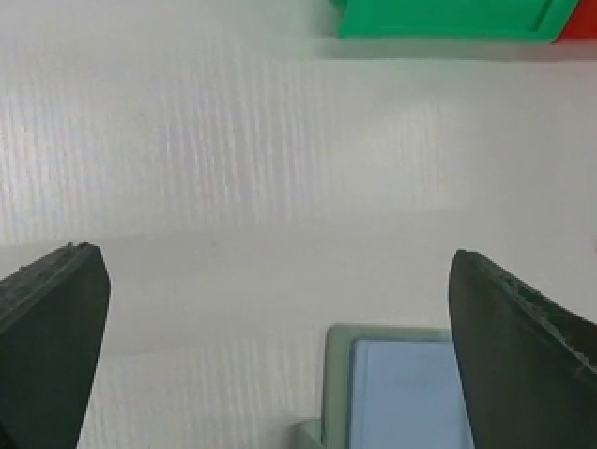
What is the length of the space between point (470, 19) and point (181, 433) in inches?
8.99

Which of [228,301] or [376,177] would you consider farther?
[376,177]

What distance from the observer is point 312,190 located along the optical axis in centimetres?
33.6

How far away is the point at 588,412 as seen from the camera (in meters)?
0.08

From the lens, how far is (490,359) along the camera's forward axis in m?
0.12

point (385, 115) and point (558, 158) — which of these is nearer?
point (385, 115)

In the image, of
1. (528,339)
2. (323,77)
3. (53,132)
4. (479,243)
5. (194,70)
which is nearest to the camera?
(528,339)

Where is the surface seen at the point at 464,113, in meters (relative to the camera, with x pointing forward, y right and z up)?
(0.373, 0.084, 0.057)

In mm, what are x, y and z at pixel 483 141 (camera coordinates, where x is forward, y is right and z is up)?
(376, 95, 43)

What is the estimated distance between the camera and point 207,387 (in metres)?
0.31

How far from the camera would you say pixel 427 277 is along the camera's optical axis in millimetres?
358

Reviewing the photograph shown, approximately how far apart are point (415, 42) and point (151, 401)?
211 mm

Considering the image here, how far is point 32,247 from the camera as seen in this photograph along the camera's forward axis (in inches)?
11.36

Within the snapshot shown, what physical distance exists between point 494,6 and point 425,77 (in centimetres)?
4.9

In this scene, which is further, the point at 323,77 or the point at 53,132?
the point at 323,77

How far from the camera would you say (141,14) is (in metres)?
0.31

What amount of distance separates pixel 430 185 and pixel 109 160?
156 mm

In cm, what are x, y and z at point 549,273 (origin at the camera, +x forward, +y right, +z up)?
(38.8, 13.1, -2.5)

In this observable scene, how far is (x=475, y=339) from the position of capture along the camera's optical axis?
12.5 centimetres

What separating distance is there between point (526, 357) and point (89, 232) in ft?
0.76

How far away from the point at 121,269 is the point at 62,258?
17.4 centimetres

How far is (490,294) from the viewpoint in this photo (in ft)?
0.38

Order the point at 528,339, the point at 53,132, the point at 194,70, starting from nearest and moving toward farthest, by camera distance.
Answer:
1. the point at 528,339
2. the point at 53,132
3. the point at 194,70
